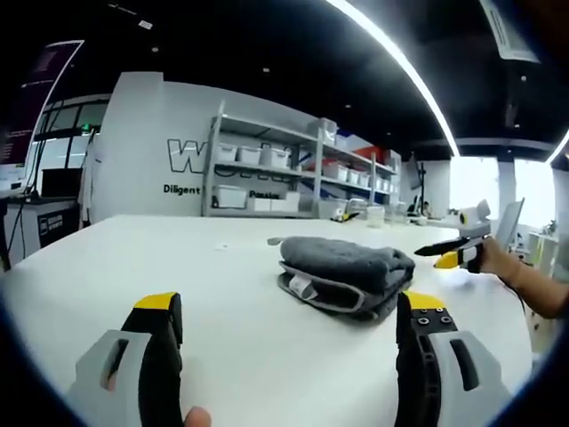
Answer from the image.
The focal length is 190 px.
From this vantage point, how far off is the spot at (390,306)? ~18.6cm
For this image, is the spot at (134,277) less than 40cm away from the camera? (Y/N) Y
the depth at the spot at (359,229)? ~95.1cm
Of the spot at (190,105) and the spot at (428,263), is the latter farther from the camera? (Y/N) N
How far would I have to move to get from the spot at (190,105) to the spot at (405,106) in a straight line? ~365.4cm
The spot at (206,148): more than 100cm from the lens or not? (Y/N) Y
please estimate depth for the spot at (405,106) ~256.5cm
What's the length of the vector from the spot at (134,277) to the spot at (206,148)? ~259.5cm
